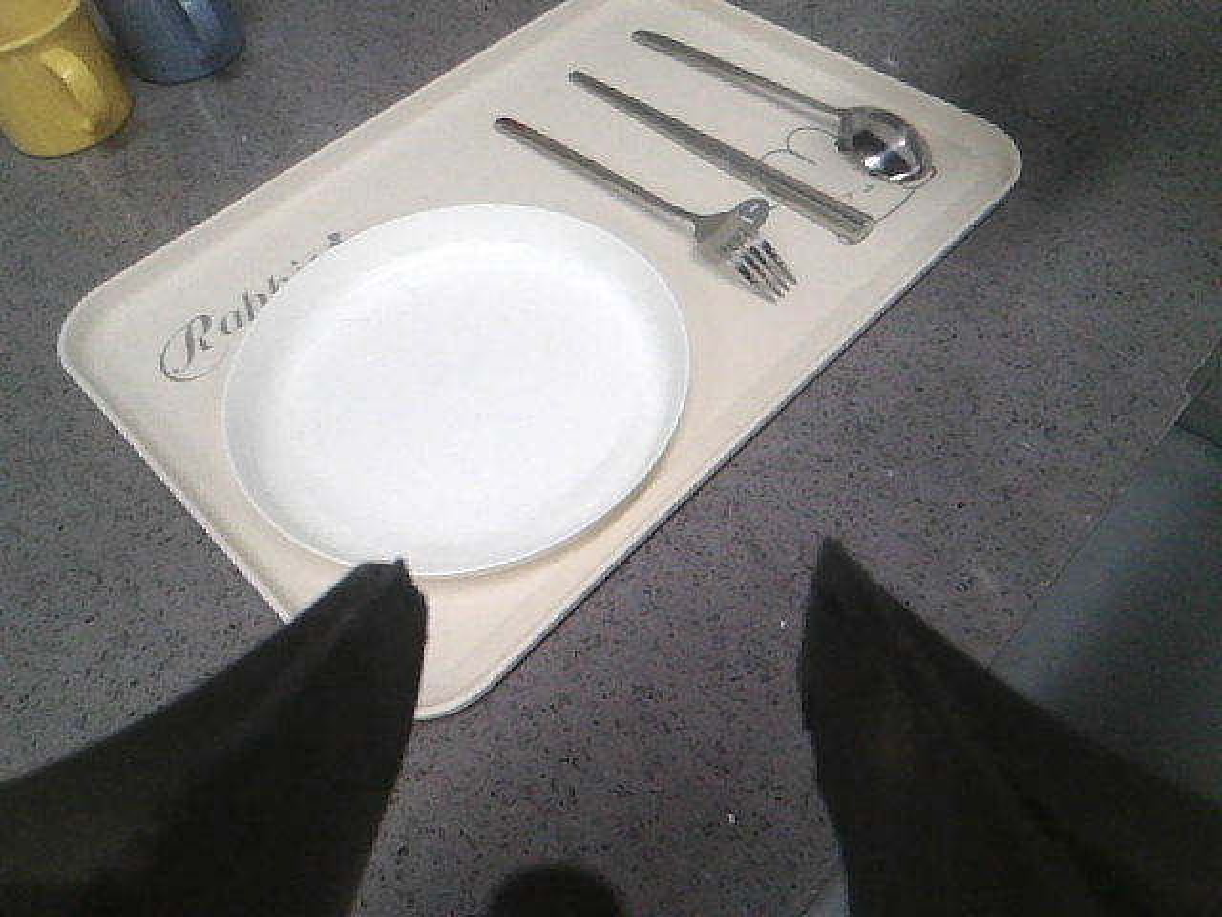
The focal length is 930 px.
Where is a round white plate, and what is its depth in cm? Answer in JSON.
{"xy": [455, 388], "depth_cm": 38.4}
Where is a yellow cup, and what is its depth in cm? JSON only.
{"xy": [56, 79], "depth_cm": 46.2}
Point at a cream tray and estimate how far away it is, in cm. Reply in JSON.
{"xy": [480, 652], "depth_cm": 32.0}
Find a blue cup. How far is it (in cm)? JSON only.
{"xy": [178, 31], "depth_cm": 50.4}
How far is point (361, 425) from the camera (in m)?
0.38
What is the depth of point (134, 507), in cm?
36.8
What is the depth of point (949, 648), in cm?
9.3
